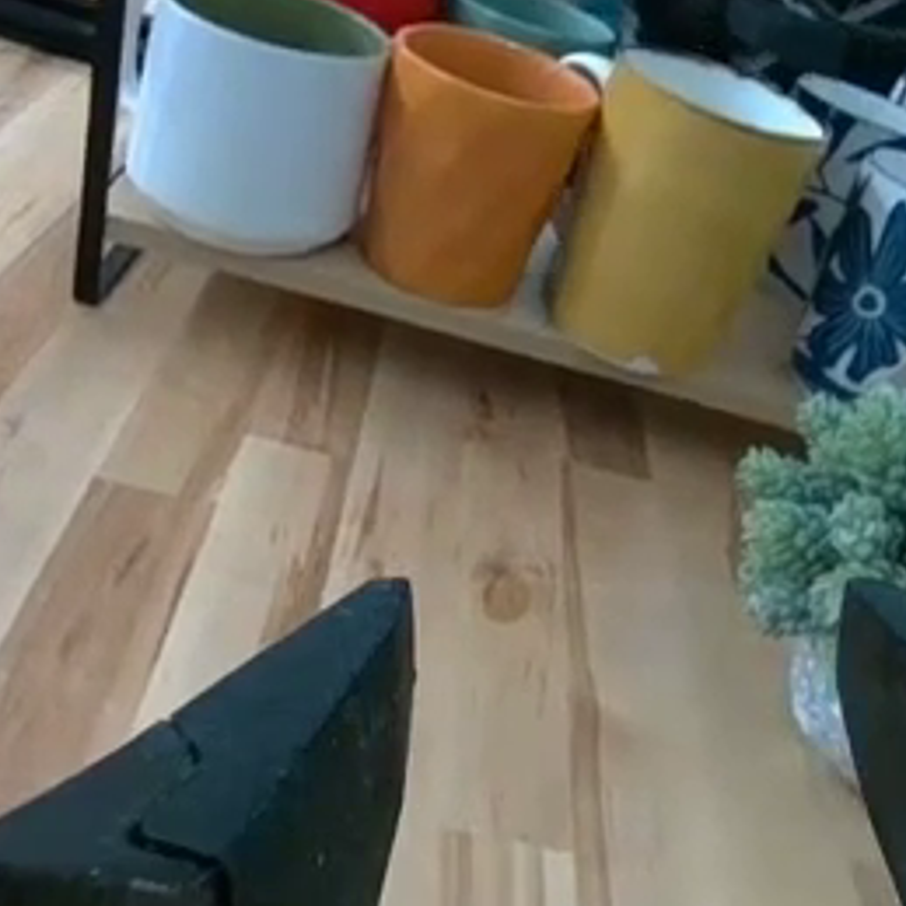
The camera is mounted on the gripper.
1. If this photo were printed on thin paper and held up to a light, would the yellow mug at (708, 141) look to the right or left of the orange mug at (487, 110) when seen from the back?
left
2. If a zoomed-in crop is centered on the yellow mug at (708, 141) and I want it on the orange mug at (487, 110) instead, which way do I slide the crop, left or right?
left
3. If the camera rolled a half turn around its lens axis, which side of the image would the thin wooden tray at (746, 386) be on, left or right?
left
